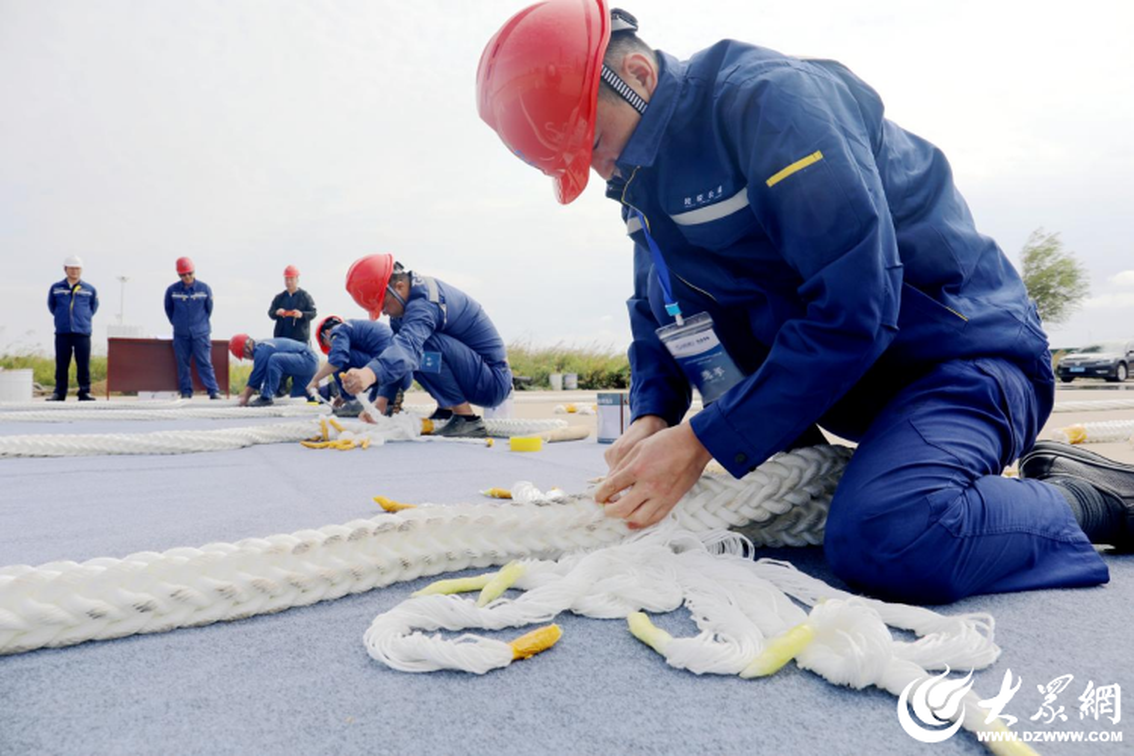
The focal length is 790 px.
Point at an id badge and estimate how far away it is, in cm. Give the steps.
Position in the image: (702, 356)
Edge pixels: (676, 324), (726, 390)
Size in the image = sqrt((726 - 676)^2 + (390 - 324)^2) = 83 px
True size: about 11.8 cm
Distance = focal length * true size / size in the image = 790 * 11.8 / 83 = 112.3 cm
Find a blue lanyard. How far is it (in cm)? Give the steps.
Position in the image: (661, 272)
Edge pixels: (635, 207), (679, 324)
Size in the image = sqrt((679 - 635)^2 + (324 - 207)^2) = 125 px
True size: about 17.1 cm
Distance = focal length * true size / size in the image = 790 * 17.1 / 125 = 108.1 cm
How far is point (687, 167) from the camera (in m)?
0.96
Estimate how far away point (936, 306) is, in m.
0.94
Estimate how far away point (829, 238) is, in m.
0.81
